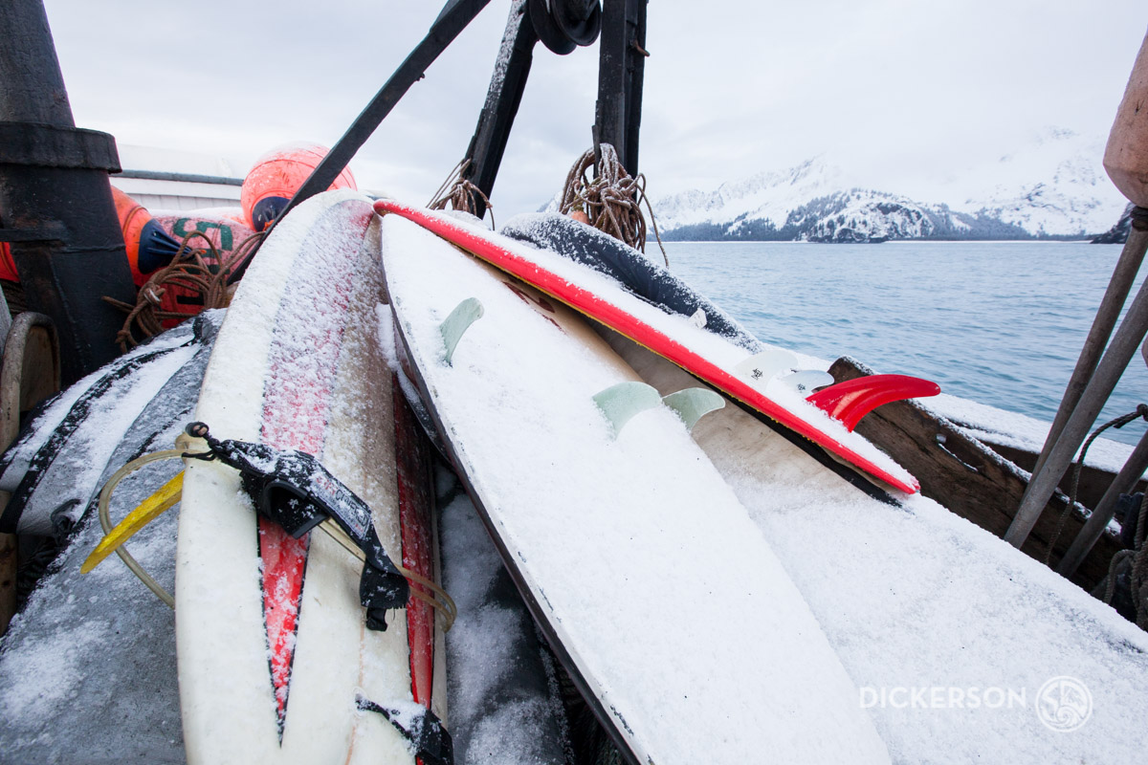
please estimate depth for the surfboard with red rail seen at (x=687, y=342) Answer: 1.03 metres.
